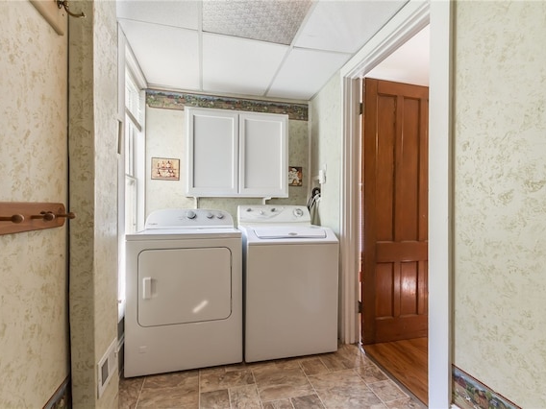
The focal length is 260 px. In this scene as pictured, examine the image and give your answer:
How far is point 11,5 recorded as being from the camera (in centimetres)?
68

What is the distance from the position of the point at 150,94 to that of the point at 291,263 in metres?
2.11

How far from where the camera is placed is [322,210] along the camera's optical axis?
8.27 ft

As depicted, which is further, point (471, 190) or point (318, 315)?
point (318, 315)

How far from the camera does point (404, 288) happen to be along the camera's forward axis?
2.23 metres

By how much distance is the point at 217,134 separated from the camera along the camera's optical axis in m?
2.41

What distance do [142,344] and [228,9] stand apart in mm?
2185

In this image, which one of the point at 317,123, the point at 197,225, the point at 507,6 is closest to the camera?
the point at 507,6

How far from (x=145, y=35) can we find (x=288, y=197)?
1.86 metres

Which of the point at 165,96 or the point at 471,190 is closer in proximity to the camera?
the point at 471,190

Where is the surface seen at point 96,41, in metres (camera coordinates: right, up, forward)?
(-0.68, 0.63, 1.00)

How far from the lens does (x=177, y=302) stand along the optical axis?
177 cm

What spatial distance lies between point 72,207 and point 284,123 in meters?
1.98

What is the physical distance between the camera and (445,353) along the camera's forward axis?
3.88ft

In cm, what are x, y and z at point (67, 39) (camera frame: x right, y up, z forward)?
(-76, 61, 96)

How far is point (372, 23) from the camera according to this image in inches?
65.0

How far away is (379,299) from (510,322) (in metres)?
1.28

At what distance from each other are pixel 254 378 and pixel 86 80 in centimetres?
189

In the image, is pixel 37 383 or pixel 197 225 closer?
pixel 37 383

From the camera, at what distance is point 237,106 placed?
2743 millimetres

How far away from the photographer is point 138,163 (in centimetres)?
249

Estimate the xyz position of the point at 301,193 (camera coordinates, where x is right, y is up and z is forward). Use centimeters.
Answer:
(31, 12, 291)

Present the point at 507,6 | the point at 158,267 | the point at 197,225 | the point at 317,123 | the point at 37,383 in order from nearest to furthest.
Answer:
the point at 37,383, the point at 507,6, the point at 158,267, the point at 197,225, the point at 317,123
